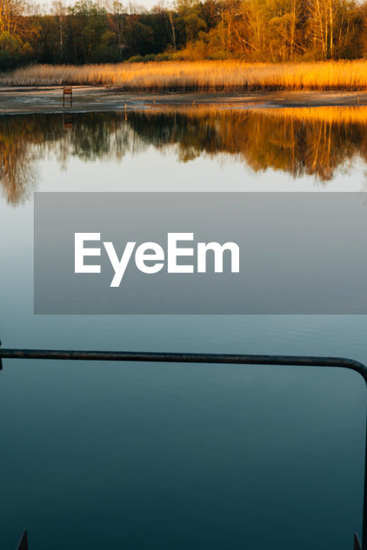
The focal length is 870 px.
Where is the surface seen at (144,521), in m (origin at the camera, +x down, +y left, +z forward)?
(1.32, 0.21, 4.71)

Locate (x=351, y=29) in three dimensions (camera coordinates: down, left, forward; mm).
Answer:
(-16173, -11029, 57373)

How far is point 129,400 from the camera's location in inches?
253

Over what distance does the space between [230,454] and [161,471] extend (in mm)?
479

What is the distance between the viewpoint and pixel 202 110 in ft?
118

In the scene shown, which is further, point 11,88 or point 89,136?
point 11,88

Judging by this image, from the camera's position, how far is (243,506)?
485 cm

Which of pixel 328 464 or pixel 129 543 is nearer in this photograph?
pixel 129 543

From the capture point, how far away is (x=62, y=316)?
26.9 ft

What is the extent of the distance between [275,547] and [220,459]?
0.96 m

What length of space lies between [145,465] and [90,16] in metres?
76.0

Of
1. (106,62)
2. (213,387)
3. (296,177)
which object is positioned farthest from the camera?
(106,62)

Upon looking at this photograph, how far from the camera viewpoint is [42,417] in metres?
6.14

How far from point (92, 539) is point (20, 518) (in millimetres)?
509

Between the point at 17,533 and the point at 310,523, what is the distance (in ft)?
5.14

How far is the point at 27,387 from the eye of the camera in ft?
22.1

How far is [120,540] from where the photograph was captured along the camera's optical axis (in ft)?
14.9

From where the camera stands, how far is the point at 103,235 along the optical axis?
472 inches

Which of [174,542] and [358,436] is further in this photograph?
[358,436]

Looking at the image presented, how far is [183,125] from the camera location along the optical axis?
29.5 meters

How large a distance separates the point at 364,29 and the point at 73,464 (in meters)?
55.3

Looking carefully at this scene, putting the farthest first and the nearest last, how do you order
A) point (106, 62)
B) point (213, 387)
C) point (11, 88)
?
point (106, 62), point (11, 88), point (213, 387)

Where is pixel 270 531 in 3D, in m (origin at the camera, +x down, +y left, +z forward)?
(1.35, -0.45, 4.64)
